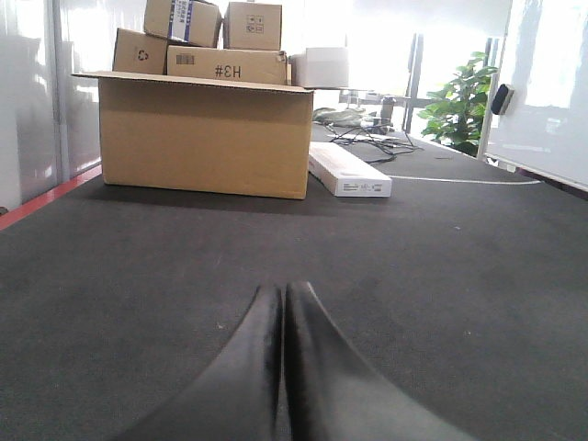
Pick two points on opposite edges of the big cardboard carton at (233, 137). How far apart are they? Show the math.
True size ≈ 43.7 cm
Edges: (101, 127), (308, 144)
Size in pixels = √((308 − 101)² + (144 − 127)²) = 208 px
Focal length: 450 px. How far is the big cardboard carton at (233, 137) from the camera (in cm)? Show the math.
Depth = focal length × true size ÷ size in pixels = 450 × 43.7 ÷ 208 = 94.5 cm
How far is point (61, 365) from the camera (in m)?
0.402
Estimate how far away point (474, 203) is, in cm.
109.4
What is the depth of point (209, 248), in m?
0.691
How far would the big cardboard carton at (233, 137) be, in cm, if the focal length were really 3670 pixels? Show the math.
Depth = focal length × true size ÷ size in pixels = 3670 × 43.7 ÷ 208 = 771.1 cm
